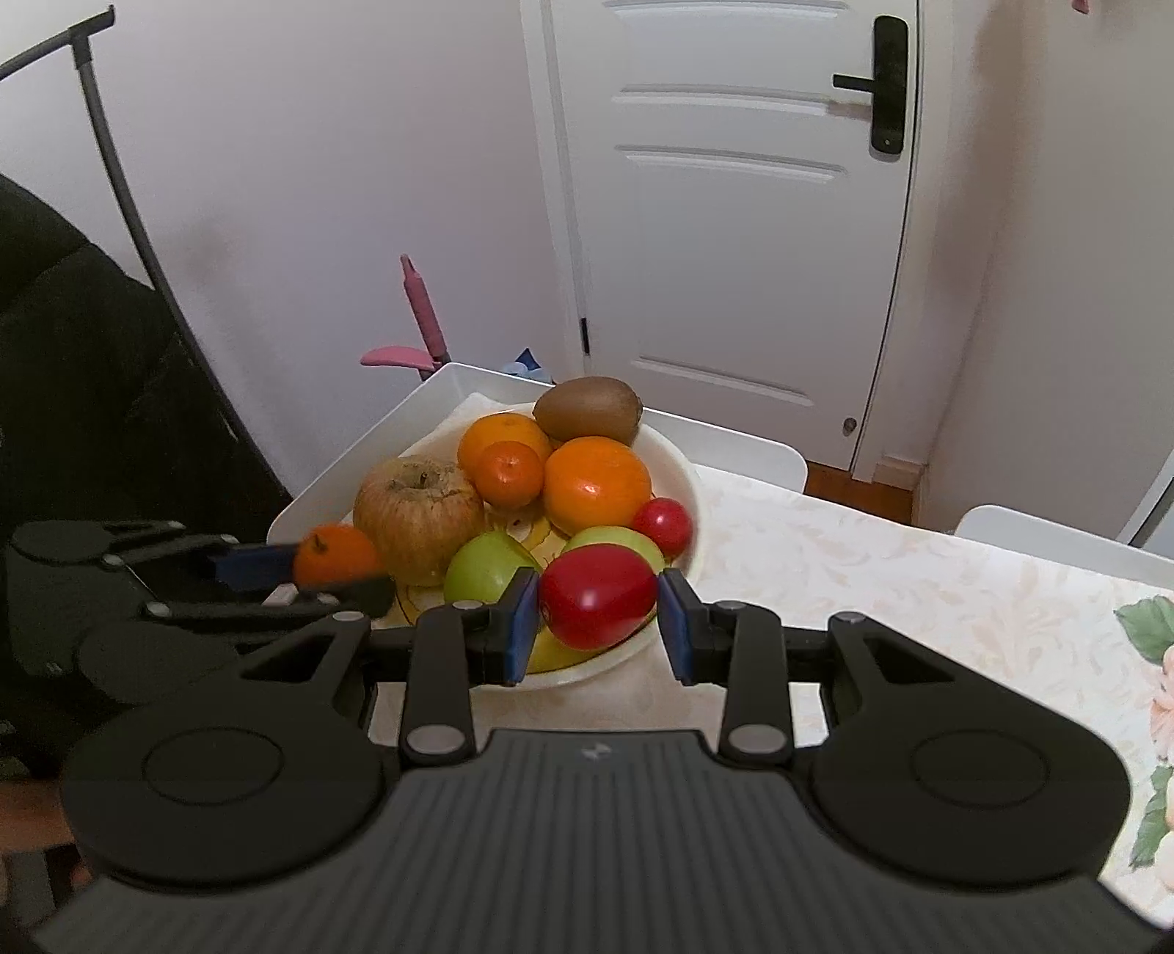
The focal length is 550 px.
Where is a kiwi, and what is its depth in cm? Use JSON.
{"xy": [580, 405], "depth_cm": 31.0}
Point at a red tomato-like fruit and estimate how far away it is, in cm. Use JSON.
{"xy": [596, 594], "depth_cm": 13.0}
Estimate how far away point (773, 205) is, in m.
1.003
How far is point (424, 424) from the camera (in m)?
0.392
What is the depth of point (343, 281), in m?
0.800
